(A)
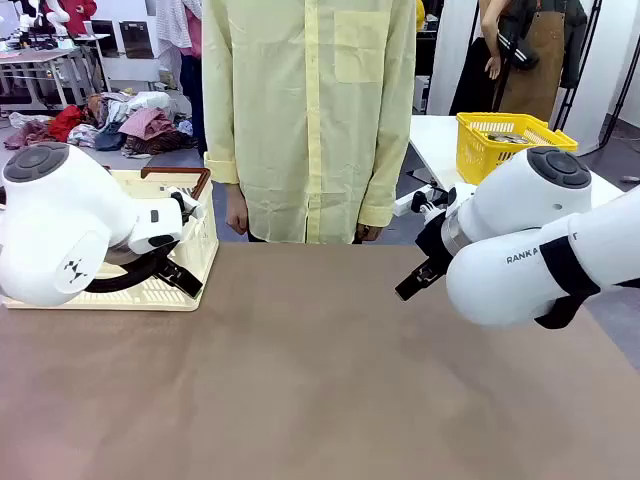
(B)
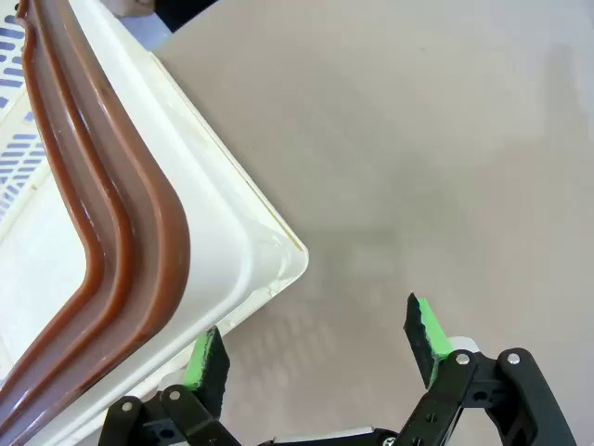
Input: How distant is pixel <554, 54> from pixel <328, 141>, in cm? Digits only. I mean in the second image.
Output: 25.6
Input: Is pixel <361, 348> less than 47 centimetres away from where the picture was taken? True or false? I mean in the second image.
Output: true
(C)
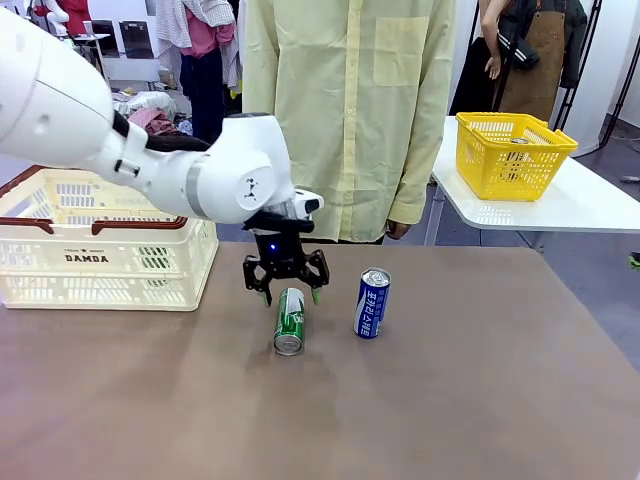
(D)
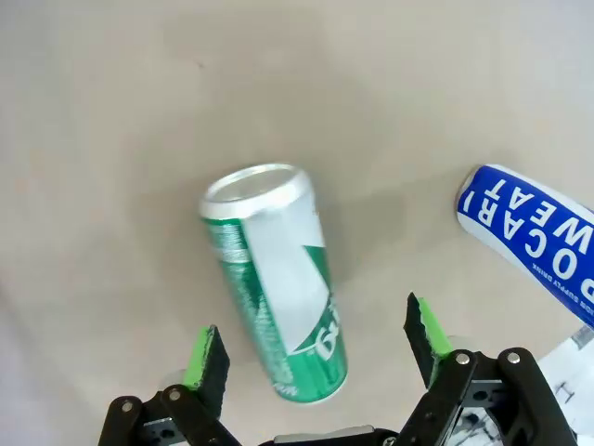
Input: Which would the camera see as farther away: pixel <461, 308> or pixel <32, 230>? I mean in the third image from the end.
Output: pixel <32, 230>
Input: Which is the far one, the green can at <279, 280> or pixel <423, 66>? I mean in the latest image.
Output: pixel <423, 66>
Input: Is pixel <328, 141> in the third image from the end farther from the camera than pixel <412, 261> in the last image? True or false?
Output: true
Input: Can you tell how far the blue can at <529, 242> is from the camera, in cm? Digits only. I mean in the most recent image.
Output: 14.3
